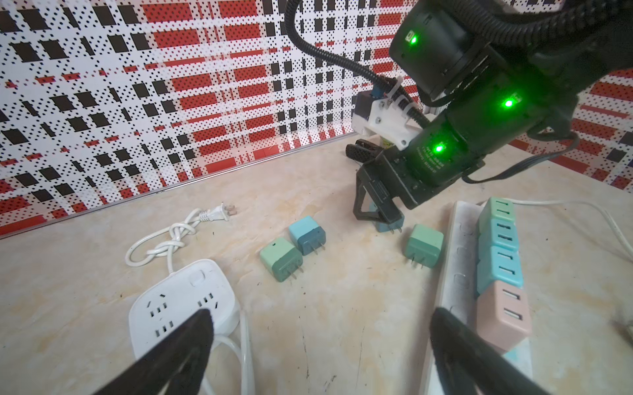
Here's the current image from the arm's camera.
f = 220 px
**Question:** If the white socket block near <185, 300> and the power strip near <459, 267> were both pushed leftward across the camera's view, which of the power strip near <459, 267> or the white socket block near <185, 300> would be in the lead?
**Answer:** the white socket block

**Question:** Which way would a fan aimed from the power strip near <459, 267> at the white socket block near <185, 300> push the air, left or right as seen by the camera?
**Answer:** left

